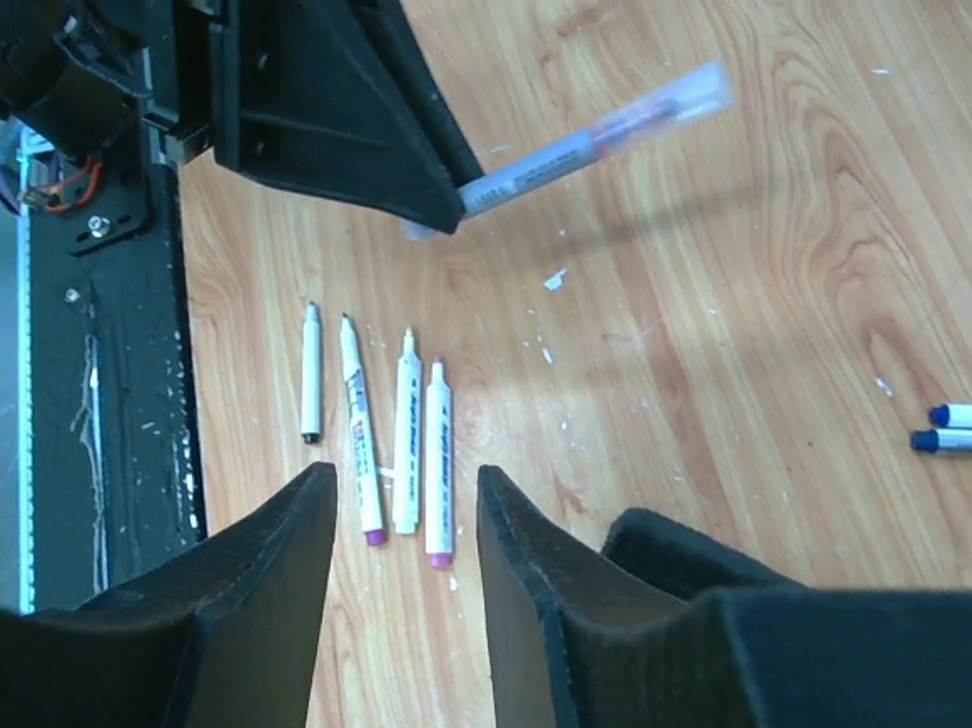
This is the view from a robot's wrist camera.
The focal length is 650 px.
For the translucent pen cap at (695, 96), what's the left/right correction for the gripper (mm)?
right 78 mm
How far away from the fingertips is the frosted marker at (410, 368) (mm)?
about 205 mm
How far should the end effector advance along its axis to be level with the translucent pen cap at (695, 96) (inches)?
about 3.7 in
